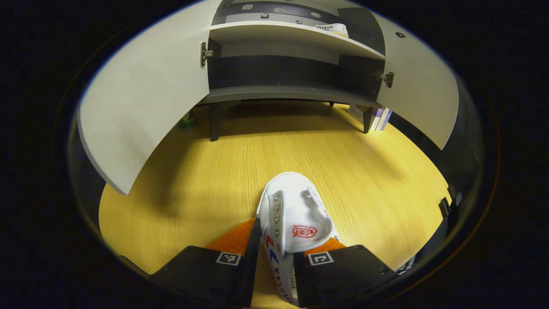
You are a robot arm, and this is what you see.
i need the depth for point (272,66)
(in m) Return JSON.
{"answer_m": 0.399}
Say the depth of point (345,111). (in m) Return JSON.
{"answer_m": 0.505}
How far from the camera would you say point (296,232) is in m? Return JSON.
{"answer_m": 0.110}
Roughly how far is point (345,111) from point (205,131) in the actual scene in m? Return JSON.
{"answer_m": 0.547}
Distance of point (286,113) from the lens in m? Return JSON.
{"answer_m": 0.445}
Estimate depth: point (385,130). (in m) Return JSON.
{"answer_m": 0.421}
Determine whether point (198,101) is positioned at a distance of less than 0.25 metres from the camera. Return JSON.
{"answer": true}
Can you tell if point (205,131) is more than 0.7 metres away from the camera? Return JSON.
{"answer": false}
